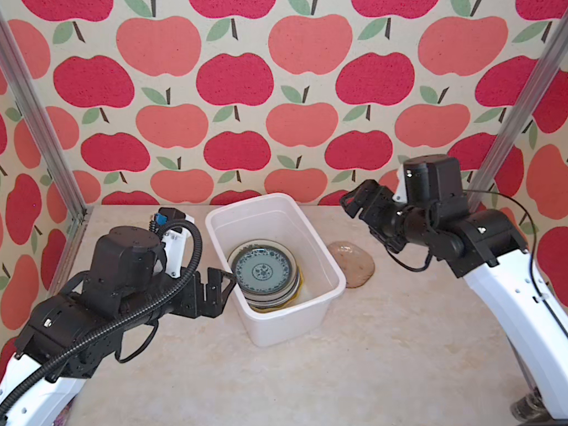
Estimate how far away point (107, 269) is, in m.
0.43
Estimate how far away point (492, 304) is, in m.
0.48
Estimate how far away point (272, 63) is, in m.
0.94
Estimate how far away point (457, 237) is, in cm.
48.5
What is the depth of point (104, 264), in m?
0.44
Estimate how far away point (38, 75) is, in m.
0.95
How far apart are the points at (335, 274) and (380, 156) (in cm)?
45.4
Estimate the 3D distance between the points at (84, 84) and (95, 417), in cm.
75.7
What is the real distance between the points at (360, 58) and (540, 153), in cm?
48.7
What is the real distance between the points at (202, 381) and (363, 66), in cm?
82.0
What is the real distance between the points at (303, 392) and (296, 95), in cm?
70.5
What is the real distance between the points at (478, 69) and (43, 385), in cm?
107.3
